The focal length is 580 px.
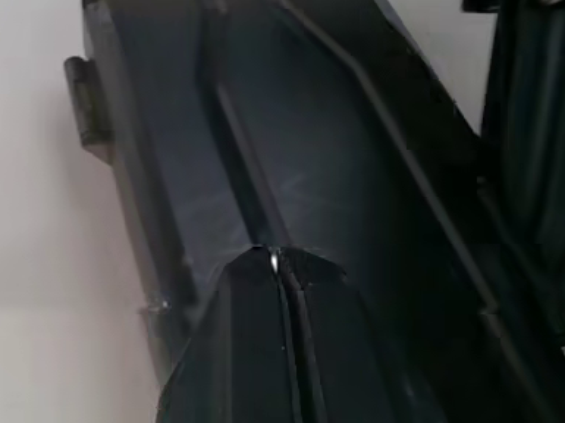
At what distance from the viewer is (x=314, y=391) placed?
62 mm

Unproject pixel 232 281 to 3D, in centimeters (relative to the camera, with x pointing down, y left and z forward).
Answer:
(0.9, 0.7, 7.7)

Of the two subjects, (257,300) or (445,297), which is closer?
(257,300)

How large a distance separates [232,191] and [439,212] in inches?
1.62

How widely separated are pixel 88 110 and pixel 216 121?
0.03m

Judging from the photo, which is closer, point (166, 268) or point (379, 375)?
point (379, 375)

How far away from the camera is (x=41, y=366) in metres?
0.11

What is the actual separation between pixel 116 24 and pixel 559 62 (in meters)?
0.10

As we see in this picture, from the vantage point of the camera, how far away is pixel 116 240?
127mm

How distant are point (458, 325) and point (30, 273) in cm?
8.5

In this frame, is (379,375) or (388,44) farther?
(388,44)

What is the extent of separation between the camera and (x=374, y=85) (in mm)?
137

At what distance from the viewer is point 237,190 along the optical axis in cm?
11.5

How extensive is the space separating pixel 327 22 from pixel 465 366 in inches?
3.50

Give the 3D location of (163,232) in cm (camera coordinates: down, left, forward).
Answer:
(0.4, 2.3, 10.9)

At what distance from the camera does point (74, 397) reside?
0.10m

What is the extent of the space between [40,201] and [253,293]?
0.07m

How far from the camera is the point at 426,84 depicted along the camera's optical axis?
14.1 cm

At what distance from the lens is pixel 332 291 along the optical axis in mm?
76

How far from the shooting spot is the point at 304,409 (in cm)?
6.1

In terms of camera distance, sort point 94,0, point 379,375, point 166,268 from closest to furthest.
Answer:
point 379,375 < point 166,268 < point 94,0

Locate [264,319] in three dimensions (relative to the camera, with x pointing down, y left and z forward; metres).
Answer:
(0.013, 0.002, 0.071)

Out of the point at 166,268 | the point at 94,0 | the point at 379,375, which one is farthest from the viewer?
the point at 94,0
